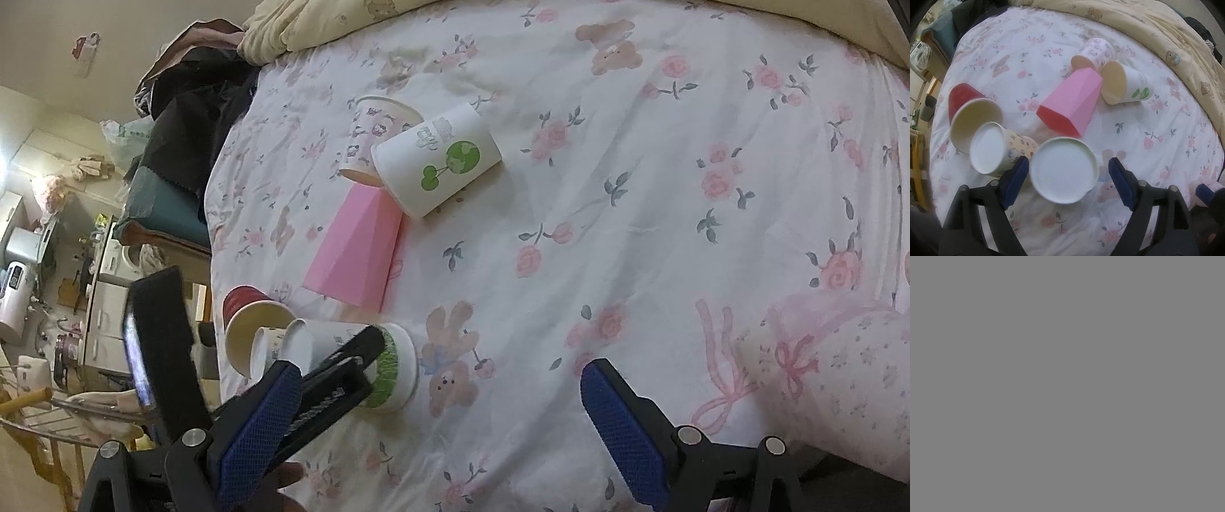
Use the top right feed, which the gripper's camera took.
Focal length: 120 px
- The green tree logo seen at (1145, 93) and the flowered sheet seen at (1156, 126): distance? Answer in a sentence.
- The straight-line distance between the green tree logo seen at (1145, 93) and the flowered sheet seen at (1156, 126) is 6.7 centimeters.
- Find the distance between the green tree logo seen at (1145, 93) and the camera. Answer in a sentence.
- Looking through the camera, the green tree logo seen at (1145, 93) is about 16.7 centimeters away.
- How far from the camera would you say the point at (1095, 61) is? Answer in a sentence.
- From where the picture was taken, the point at (1095, 61) is about 16.9 centimeters away.
